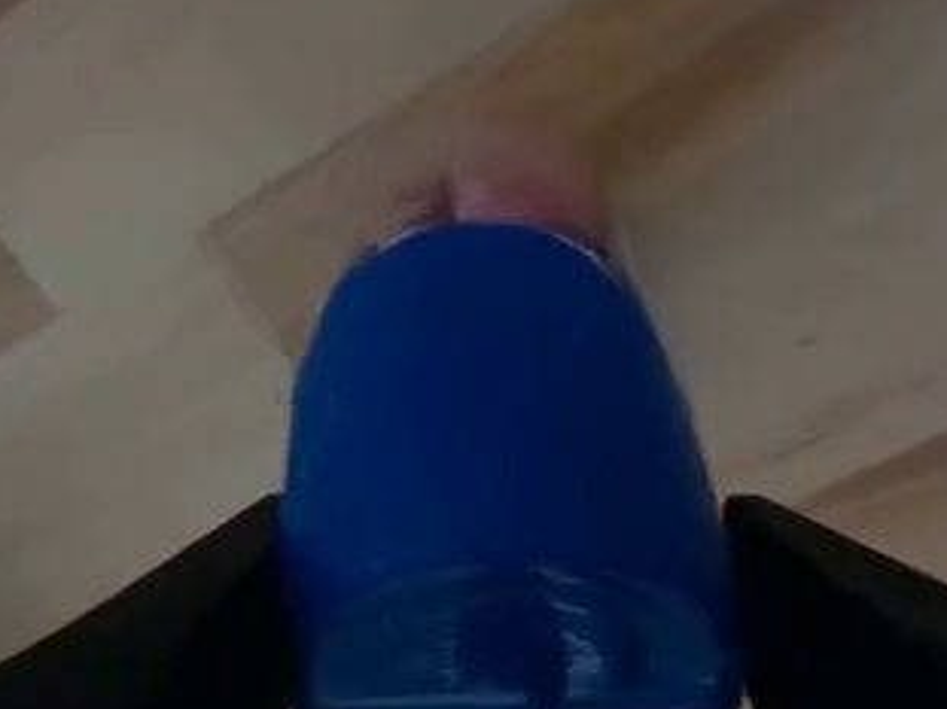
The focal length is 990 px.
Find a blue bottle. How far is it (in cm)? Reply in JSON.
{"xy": [503, 537], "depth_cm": 8.2}
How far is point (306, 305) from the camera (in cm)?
16.4
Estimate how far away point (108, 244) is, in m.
0.162
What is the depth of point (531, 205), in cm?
14.5
